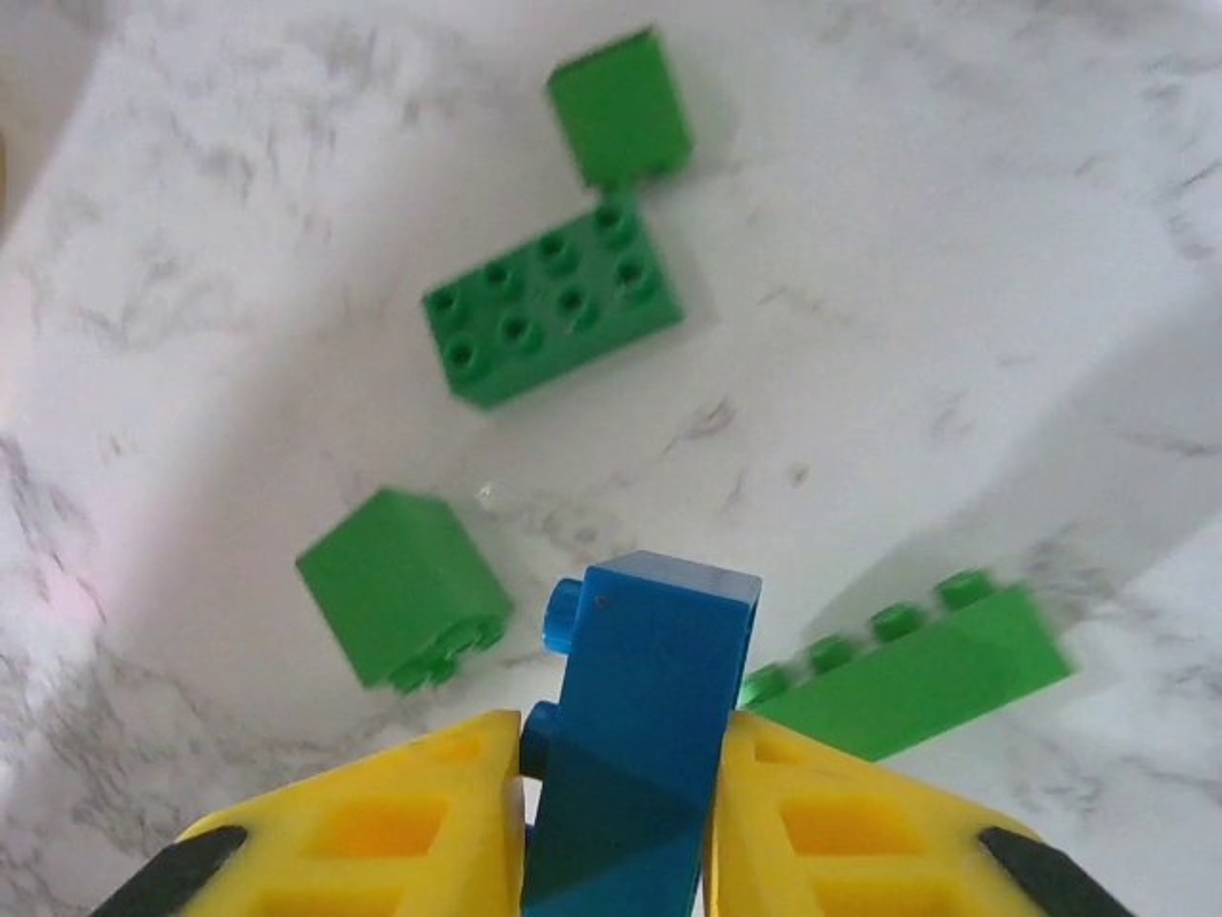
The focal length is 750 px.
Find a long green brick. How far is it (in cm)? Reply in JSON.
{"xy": [940, 673], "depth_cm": 14.6}
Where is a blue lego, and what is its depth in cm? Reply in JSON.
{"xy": [655, 629], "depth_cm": 8.4}
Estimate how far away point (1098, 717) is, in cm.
16.4
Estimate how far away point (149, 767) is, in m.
0.23
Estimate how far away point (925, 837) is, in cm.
6.3
